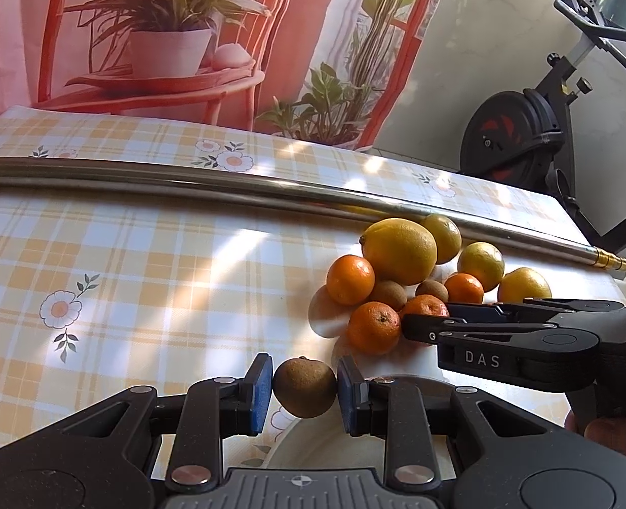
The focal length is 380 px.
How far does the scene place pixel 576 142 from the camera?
1.15 metres

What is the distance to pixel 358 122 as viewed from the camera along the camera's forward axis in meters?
0.99

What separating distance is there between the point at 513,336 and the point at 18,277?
0.32 metres

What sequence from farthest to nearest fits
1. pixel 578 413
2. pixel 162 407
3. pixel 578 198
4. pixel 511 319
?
pixel 578 198
pixel 511 319
pixel 578 413
pixel 162 407

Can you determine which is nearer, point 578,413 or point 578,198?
point 578,413

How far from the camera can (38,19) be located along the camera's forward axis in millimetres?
328

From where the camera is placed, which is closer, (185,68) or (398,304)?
(398,304)

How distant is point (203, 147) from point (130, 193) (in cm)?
11.3

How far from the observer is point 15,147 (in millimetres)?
308

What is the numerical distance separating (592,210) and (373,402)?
1431 mm

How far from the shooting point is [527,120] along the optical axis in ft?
3.62

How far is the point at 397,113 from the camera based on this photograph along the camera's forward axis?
1463mm

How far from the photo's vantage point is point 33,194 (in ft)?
0.89

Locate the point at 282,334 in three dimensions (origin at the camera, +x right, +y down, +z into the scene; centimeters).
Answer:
(-2.1, 5.5, 25.7)

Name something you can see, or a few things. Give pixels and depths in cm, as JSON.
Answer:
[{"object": "exercise bike", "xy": [527, 133], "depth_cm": 110.6}, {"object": "white plate", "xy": [309, 443], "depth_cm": 18.8}, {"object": "brown kiwi", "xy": [304, 387], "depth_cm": 13.5}, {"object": "checked counter", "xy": [106, 260], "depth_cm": 25.4}]

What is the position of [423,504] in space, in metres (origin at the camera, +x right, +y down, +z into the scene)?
(0.018, 0.040, 0.050)

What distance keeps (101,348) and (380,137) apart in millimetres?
1508

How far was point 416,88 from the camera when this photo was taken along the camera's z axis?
138.6 cm
